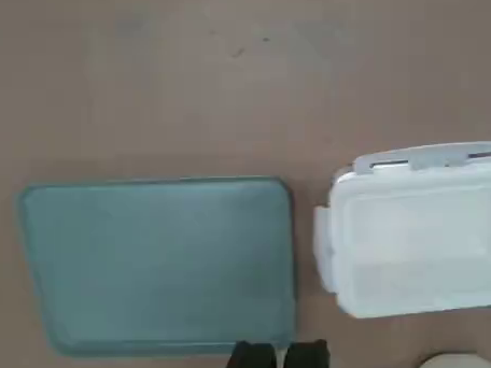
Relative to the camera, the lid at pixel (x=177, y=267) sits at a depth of 0.550 meters.
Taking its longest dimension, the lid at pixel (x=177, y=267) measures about 0.351 meters.
